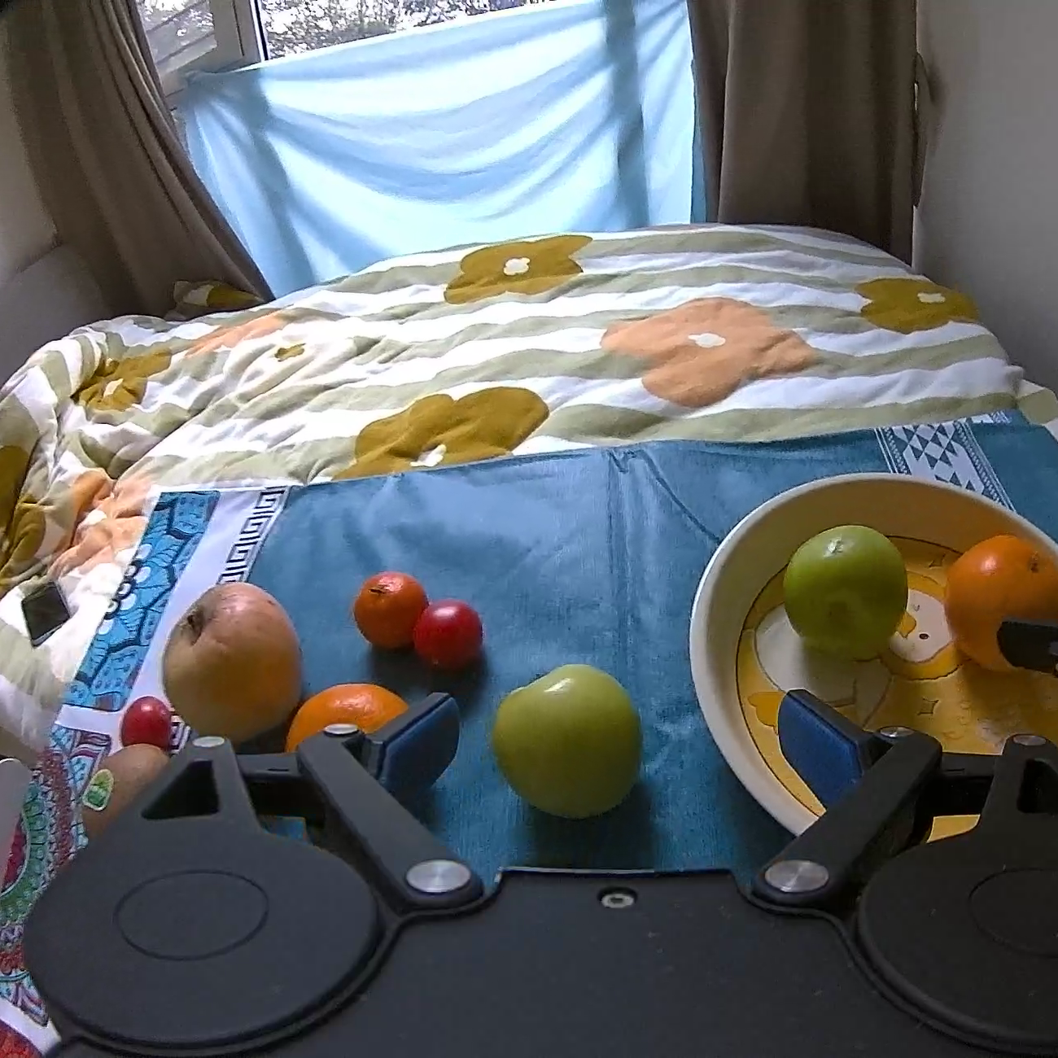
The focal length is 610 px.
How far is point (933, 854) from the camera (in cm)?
6.1
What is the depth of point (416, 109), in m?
1.091
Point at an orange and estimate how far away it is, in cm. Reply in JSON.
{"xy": [1005, 578], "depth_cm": 21.0}
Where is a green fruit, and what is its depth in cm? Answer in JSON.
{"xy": [567, 736], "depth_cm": 19.4}
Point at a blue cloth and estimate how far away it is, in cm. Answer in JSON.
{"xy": [539, 119], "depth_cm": 115.7}
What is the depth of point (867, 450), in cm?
34.7
